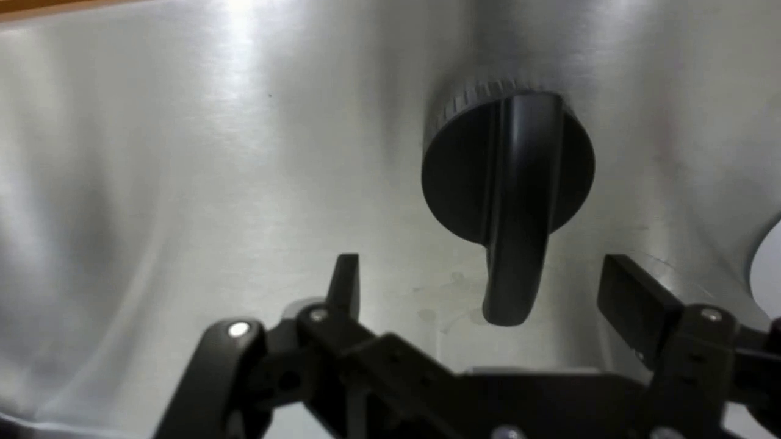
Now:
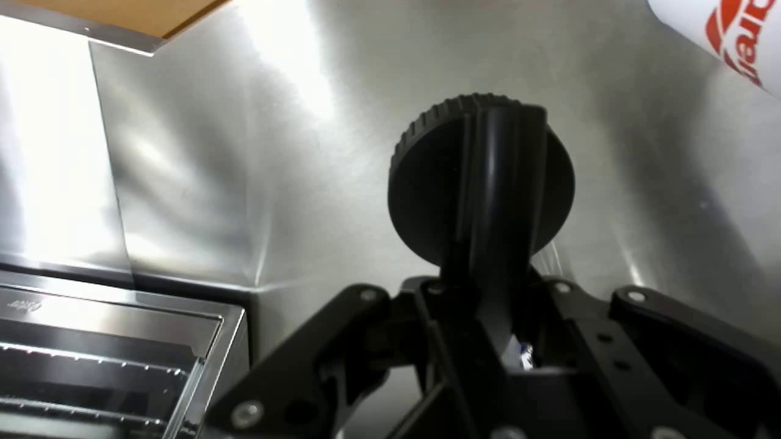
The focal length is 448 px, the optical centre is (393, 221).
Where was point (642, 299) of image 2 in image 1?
on the gripper
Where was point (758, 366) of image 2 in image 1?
on the gripper
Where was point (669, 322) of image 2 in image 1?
on the gripper
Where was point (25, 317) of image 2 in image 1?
out of view
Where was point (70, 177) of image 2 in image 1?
out of view
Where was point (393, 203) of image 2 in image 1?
moved
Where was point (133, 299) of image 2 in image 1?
out of view
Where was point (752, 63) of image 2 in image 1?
out of view
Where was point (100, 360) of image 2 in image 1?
out of view
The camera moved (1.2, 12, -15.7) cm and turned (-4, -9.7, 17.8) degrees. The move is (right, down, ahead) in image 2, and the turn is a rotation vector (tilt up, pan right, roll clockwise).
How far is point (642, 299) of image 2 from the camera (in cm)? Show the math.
Same point in image 1: it moves with the camera, so can't triangulate
Depth by eye ~ 12.2 cm
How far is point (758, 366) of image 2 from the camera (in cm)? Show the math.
Same point in image 1: it moves with the camera, so can't triangulate
Depth by eye ~ 9.5 cm
